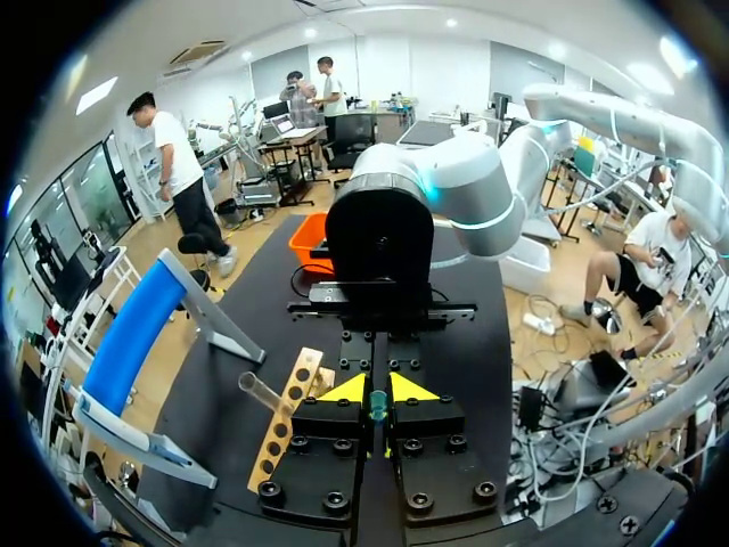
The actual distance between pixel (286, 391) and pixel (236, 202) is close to 9.3ft.
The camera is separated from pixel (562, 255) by 5.8ft.
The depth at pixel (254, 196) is 7.7ft.
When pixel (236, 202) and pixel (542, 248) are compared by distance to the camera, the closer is pixel (542, 248).
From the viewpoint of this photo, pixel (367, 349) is 0.4ft away.
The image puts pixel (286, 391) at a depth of 1.0ft.
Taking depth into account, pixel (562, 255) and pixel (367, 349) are 7.9ft apart.
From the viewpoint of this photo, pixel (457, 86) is 10.9ft away.
